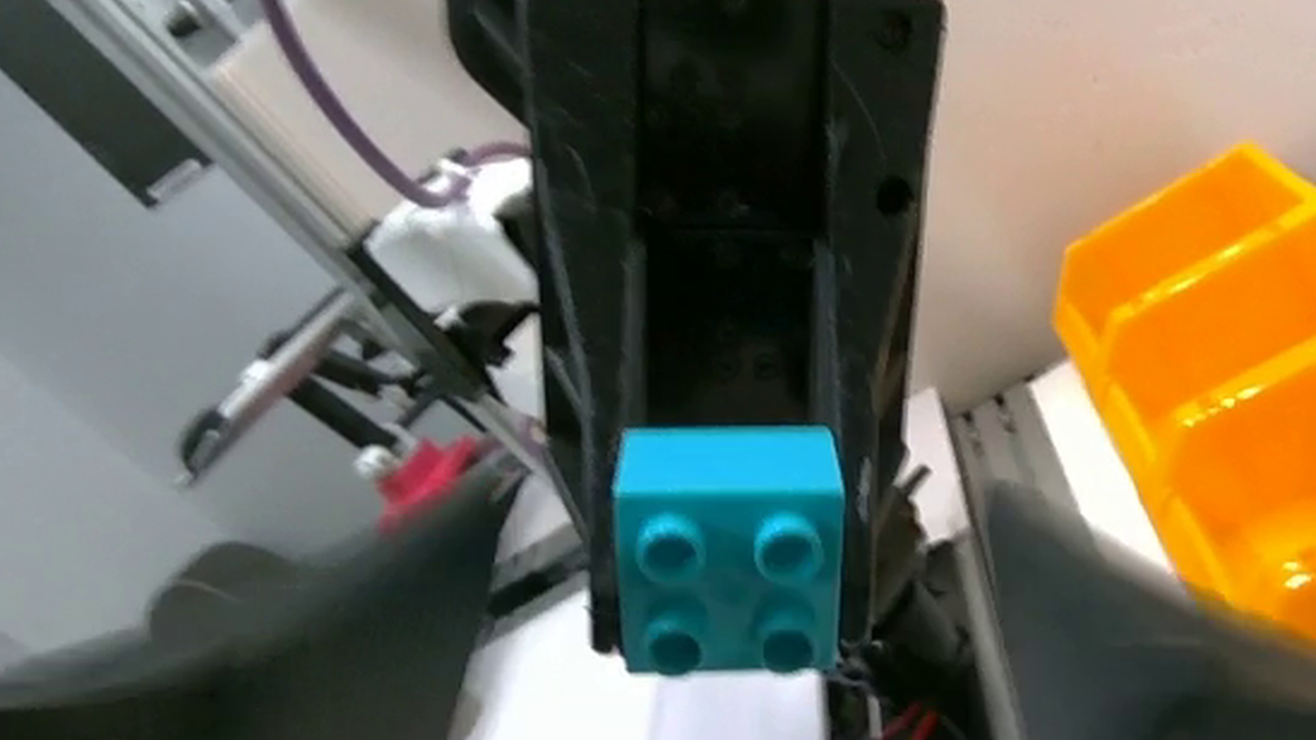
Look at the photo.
In the image, to move the yellow plastic tray at (1307, 395) to the small teal studded plastic brick at (731, 515), is the direction down or up? Answer: Down
to bring the yellow plastic tray at (1307, 395) to the small teal studded plastic brick at (731, 515), closer to camera or farther from camera? Answer: Closer
Direction check: does moving the yellow plastic tray at (1307, 395) to the small teal studded plastic brick at (731, 515) mean going left or right in the image? Answer: Left
